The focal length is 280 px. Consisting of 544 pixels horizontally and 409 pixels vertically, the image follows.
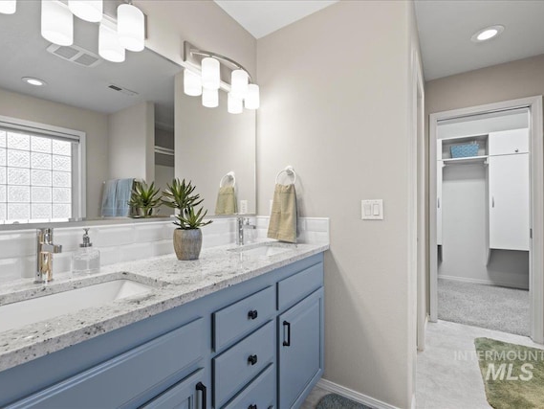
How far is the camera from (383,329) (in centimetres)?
164

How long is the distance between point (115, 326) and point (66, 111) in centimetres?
92

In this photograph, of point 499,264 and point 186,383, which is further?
point 499,264

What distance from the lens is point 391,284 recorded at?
5.33 ft

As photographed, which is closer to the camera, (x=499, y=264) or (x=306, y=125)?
(x=306, y=125)

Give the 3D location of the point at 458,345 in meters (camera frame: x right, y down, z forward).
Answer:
(1.55, 1.17, 2.40)

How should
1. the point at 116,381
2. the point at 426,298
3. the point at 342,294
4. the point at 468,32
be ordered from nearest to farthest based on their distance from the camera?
1. the point at 116,381
2. the point at 342,294
3. the point at 468,32
4. the point at 426,298

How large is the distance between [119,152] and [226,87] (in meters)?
0.97

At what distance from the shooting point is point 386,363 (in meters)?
1.63

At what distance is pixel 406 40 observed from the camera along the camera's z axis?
159cm

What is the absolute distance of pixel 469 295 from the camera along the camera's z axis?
144 inches

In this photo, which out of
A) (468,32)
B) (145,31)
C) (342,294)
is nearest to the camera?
(145,31)

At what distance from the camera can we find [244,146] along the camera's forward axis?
2076 mm

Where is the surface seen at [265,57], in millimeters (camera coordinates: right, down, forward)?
(-52, -1115, 2169)

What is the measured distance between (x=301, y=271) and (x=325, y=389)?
856 millimetres

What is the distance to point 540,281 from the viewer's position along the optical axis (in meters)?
2.47

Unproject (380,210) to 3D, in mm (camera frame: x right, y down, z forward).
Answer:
(622, 33, 1657)

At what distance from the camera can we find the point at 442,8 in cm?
197

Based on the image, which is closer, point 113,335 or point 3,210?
point 113,335

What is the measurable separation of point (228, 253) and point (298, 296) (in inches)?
17.4

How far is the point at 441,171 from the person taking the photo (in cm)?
433

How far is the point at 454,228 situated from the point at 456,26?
10.2 ft

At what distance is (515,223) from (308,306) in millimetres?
3721
